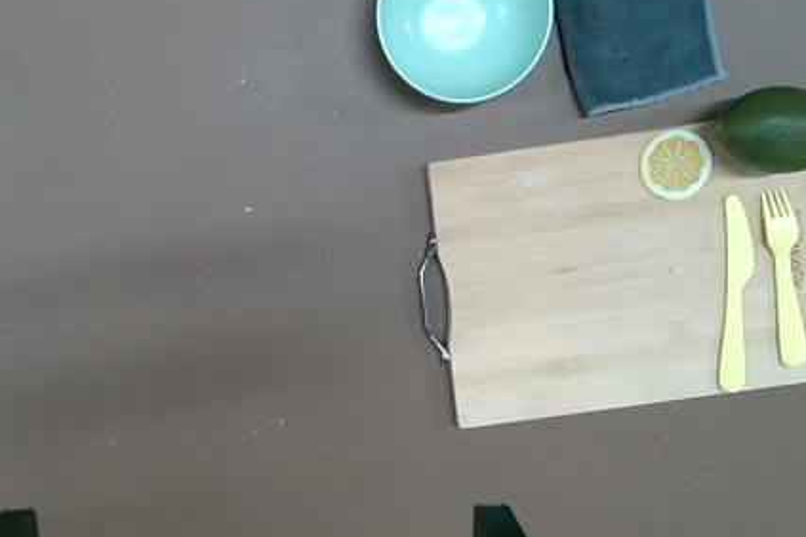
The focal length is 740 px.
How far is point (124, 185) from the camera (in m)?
0.633
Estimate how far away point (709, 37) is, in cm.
60.2
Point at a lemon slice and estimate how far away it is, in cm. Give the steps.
Location: (677, 160)
Edge pixels: (641, 164), (711, 164)
Span in the image = 711 − 641 = 70 px
Actual span ≈ 5.9 cm
Distance = focal length × actual span / span in the image = 740 × 5.9 / 70 = 62.4 cm
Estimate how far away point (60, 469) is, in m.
0.680
